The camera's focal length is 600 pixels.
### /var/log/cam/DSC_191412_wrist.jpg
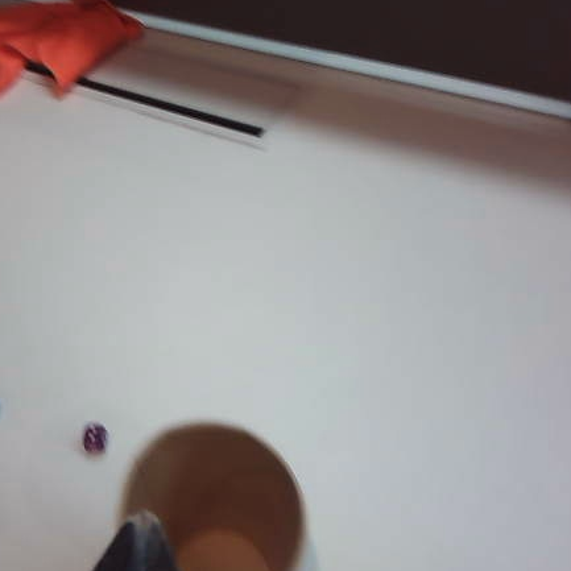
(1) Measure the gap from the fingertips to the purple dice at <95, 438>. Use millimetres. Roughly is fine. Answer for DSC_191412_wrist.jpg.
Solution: Roughly 263 mm.
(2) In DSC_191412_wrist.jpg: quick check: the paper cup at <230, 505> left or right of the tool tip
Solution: Right.
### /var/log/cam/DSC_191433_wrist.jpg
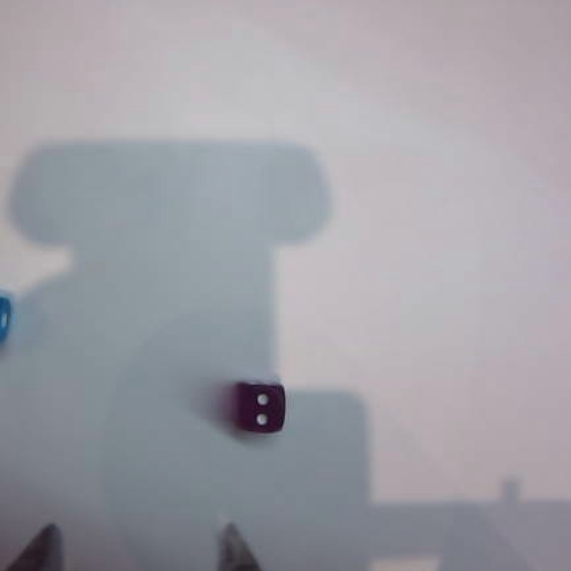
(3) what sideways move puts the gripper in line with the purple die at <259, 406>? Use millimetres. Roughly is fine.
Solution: Right by 23 mm.
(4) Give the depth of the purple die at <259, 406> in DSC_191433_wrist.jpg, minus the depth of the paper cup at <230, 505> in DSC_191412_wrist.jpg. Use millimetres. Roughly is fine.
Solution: -144 mm.
